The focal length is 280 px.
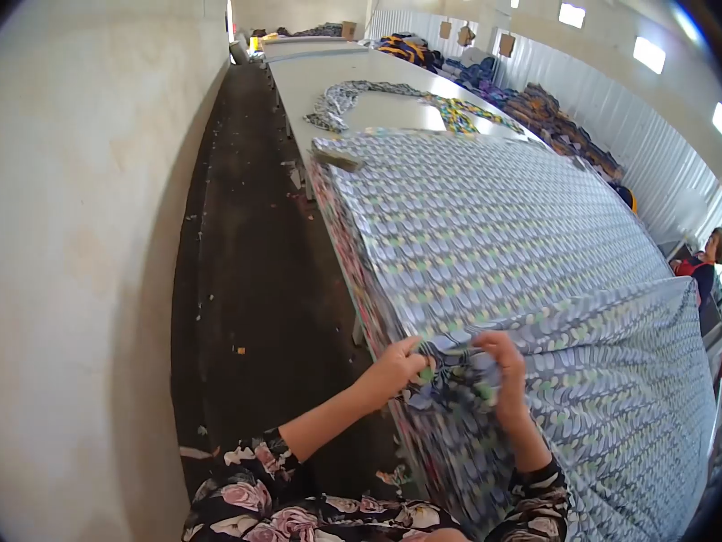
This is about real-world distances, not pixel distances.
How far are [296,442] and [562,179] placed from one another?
152.6 cm

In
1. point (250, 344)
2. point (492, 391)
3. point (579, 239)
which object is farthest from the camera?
point (250, 344)

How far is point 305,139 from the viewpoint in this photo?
3.789 ft

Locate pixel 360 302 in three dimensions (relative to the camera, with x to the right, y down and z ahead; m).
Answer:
(0.000, 0.073, 0.641)

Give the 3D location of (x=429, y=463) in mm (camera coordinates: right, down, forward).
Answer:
(129, 342, 400)

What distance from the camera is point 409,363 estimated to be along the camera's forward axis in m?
0.329

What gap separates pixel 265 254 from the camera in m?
1.736

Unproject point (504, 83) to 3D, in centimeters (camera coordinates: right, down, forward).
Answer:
(281.1, -359.8, 388.3)

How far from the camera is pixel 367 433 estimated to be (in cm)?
99.9

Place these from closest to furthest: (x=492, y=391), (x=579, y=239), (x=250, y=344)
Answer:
(x=492, y=391) < (x=579, y=239) < (x=250, y=344)

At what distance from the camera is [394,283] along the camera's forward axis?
0.564 m

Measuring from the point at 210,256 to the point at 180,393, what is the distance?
0.930 meters

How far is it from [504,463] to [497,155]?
1.160 meters

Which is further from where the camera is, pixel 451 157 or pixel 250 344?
pixel 250 344

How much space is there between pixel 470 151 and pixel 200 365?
1640 millimetres

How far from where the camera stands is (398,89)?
70.50 inches

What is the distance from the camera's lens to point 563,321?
411 mm

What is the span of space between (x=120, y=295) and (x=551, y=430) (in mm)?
1284

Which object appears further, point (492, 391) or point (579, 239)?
point (579, 239)

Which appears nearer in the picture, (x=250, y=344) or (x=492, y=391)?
(x=492, y=391)

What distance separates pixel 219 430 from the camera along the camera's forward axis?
108.4cm

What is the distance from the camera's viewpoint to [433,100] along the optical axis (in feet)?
5.692

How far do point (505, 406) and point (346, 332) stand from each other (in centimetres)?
119.8
